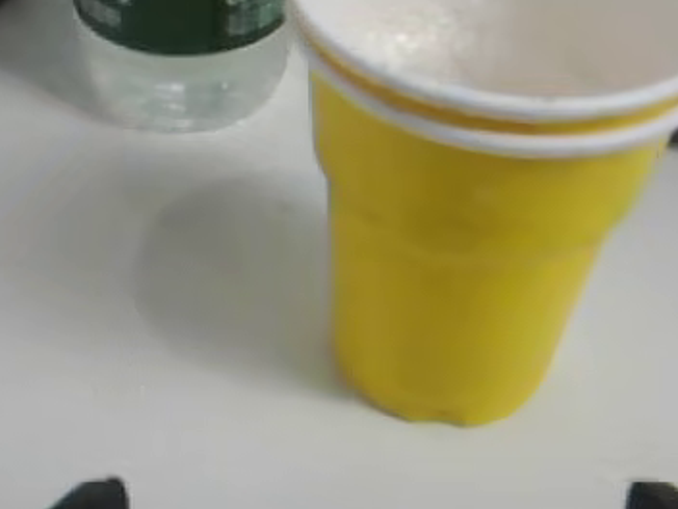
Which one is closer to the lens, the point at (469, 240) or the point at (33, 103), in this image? point at (469, 240)
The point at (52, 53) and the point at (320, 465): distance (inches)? 6.5
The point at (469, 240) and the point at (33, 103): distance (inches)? 6.3
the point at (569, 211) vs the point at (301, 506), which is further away point at (301, 506)
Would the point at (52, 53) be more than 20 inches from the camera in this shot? Nope.
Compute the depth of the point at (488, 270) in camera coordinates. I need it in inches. 6.2
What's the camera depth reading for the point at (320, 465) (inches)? 7.1
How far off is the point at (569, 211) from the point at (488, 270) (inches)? 0.7
